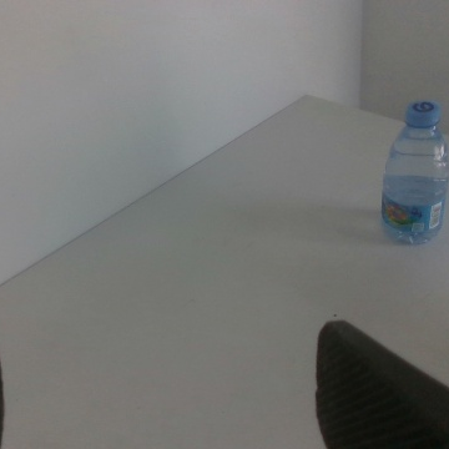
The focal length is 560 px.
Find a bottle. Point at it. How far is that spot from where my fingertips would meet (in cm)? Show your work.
Where the fingertips would meet: at (169, 362), depth ≈ 11.9 cm
Bottle: at (415, 173), depth ≈ 58.9 cm
Forward = object depth − fingertip depth = 58.9 − 11.9 = 47.0 cm
Right of the fingertips ≈ 27.0 cm
Down from the fingertips ≈ -8.3 cm
Total distance = √(forward² + right² + down²) = √(47.0² + 27.0² + (-8.3)²) = 54.8 cm
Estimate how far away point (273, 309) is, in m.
0.613
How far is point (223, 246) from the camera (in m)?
0.709
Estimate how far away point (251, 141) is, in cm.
88.3
